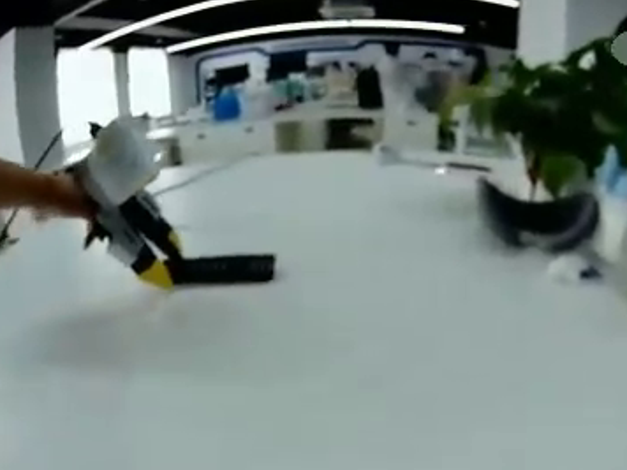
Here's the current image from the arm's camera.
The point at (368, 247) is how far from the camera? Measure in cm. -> Approx. 46.8 centimetres.
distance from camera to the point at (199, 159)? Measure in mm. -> Approx. 2932 millimetres.
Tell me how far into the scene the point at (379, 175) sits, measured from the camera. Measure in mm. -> Approx. 824 millimetres.
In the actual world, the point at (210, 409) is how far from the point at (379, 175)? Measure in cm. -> Approx. 67.4 centimetres.
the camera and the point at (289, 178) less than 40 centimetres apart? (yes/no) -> No.
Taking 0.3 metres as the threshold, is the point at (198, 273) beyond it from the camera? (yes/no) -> Yes.
